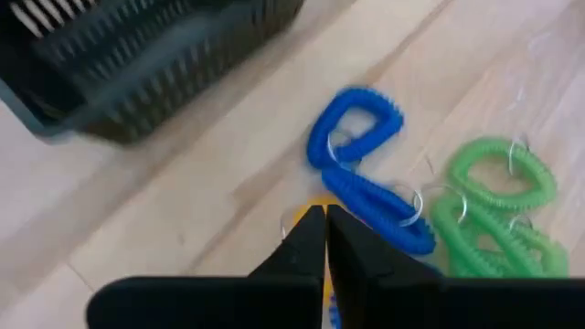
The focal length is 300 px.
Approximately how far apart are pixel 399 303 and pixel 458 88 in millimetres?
176

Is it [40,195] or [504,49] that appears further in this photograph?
[504,49]

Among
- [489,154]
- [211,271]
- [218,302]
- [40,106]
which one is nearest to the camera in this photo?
[218,302]

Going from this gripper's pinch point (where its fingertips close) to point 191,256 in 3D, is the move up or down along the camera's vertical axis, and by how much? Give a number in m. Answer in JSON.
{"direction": "down", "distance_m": 0.025}

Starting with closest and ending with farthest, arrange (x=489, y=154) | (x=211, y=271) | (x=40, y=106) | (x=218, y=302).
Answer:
(x=218, y=302) < (x=40, y=106) < (x=211, y=271) < (x=489, y=154)

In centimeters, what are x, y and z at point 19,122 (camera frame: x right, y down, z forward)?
(-14.7, -2.3, 15.7)

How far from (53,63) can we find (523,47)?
28.9 cm

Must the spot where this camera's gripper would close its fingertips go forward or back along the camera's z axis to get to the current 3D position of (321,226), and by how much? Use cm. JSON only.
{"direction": "back", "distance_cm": 2.5}

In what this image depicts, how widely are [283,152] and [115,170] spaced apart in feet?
0.289

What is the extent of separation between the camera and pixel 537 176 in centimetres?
15.8

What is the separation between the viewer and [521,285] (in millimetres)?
34

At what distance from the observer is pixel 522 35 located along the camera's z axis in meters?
0.199

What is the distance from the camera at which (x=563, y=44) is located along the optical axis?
7.85 inches

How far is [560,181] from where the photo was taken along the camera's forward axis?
0.167 m

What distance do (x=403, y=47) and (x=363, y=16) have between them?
0.034 m

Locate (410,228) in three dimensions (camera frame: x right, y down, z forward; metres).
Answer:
(0.057, 0.031, 0.144)

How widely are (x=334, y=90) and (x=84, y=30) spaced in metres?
0.152

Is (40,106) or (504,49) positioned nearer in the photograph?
(40,106)

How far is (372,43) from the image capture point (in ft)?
0.617

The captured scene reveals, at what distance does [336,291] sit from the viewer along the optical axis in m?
0.086

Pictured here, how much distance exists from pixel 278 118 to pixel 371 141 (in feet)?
0.174

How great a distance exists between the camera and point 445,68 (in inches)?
7.32

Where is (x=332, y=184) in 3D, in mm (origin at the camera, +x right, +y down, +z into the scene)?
(19, 9, 145)

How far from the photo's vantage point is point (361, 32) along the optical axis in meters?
0.190

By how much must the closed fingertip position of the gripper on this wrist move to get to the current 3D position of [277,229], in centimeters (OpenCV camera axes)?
(-1.9, 1.4, 4.0)

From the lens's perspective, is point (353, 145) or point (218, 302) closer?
point (218, 302)

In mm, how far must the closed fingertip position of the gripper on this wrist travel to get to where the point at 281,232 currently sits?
45
